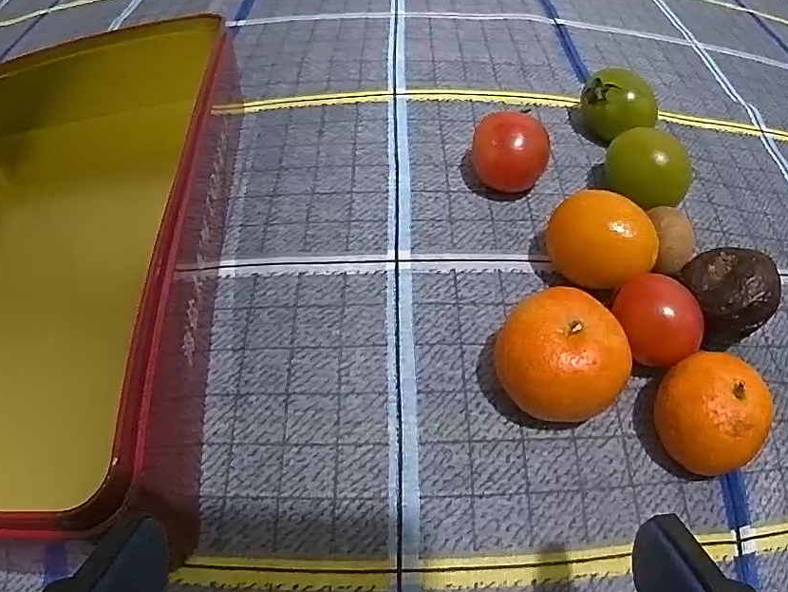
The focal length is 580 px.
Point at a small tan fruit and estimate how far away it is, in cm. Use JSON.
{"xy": [673, 231], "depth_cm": 19.1}
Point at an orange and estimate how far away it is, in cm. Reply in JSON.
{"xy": [563, 360], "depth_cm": 15.2}
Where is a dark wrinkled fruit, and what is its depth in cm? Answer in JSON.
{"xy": [737, 283], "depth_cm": 17.2}
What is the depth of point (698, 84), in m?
0.294
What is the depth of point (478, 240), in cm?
21.5
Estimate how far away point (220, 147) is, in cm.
21.2
